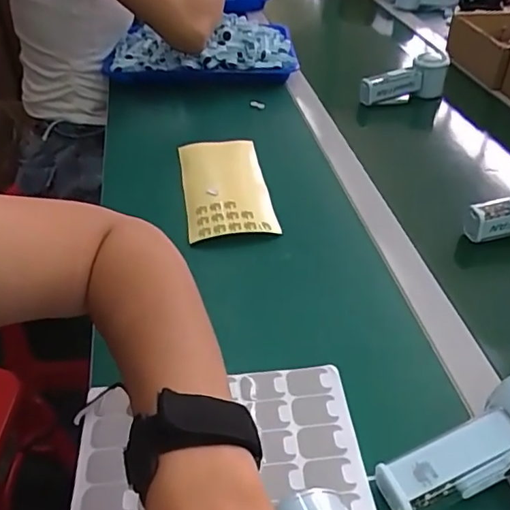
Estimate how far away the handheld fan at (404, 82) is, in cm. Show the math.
Endpoints: (360, 83), (446, 73)
Actual size ~ 14.4 cm
Size in the image = sqrt((446 - 360)**2 + (83 - 73)**2) = 87 px
Focal length ~ 530 px
Distance from the camera = focal length * actual size / size in the image = 530 * 14.4 / 87 = 87.7 cm
